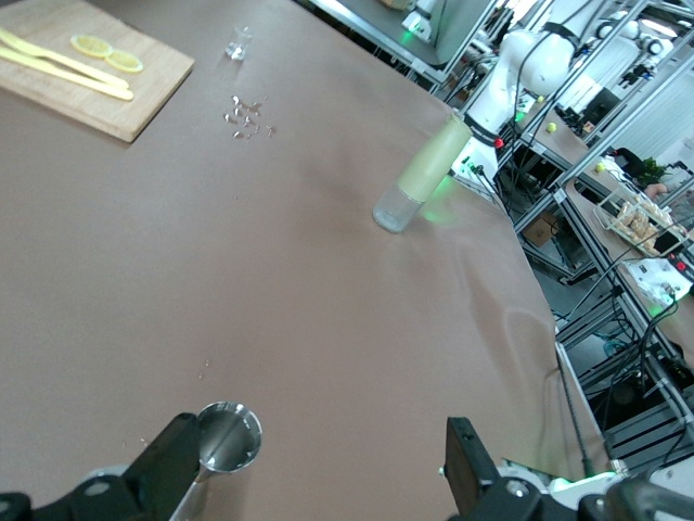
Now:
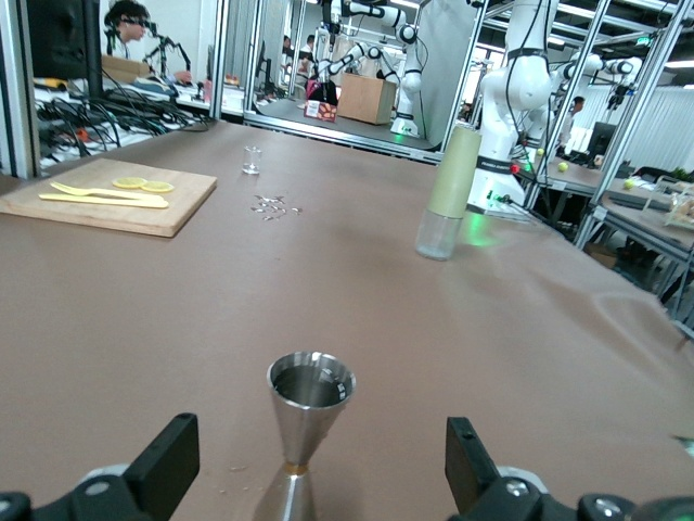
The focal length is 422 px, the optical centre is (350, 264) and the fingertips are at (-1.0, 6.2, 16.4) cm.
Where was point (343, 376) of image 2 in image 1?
[256, 430]
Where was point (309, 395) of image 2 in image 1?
[225, 437]
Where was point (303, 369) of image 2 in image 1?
[227, 413]
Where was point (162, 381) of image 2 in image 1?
[97, 339]
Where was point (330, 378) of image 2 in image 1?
[245, 428]
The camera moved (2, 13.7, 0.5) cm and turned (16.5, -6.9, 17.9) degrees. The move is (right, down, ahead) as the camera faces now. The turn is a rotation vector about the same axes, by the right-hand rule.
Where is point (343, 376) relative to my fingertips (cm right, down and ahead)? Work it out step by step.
Same point in image 1: (256, 430)
Lens distortion: small
Corrected for the turn = (256, 430) rotated by (-16.5, 6.9, -17.9) degrees = (381, 606)
Parallax in y = 606 - 376 = 230 px
Pixels from centre = 606 - 264 = 342 px
Depth = (focal length * move down - pixels from centre * move ahead) / parallax = (422 * 13.7 - 342 * 0.5) / 230 = (5781.4 - 171) / 230 = 5610.4 / 230 = 24.4 cm
Right of the camera = (x - centre x) * depth / focal length = (343 - 350) * 24.4 / 422 = -0.4 cm
Down from the camera = (y - centre y) * depth / focal length = (376 - 264) * 24.4 / 422 = 6.5 cm
Offset = (right, down, depth) - fingertips = (-0.4, 6.5, 24.4) - (-1.0, 6.2, 16.4) = (0.6, 0.3, 8.0) cm
Between the fingers? no
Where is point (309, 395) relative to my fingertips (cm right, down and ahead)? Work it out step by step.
Same point in image 1: (225, 437)
Lens distortion: small
Corrected for the turn = (225, 437) rotated by (-16.5, 6.9, -17.9) degrees = (349, 625)
Parallax in y = 625 - 395 = 230 px
Pixels from centre = 625 - 264 = 361 px
Depth = (focal length * move down - pixels from centre * move ahead) / parallax = (422 * 13.7 - 361 * 0.5) / 230 = (5781.4 - 180.5) / 230 = 5600.9 / 230 = 24.4 cm
Right of the camera = (x - centre x) * depth / focal length = (309 - 350) * 24.4 / 422 = -2.4 cm
Down from the camera = (y - centre y) * depth / focal length = (395 - 264) * 24.4 / 422 = 7.6 cm
Offset = (right, down, depth) - fingertips = (-2.4, 7.6, 24.4) - (-1.0, 6.2, 16.4) = (-1.4, 1.4, 8.0) cm
Between the fingers? no
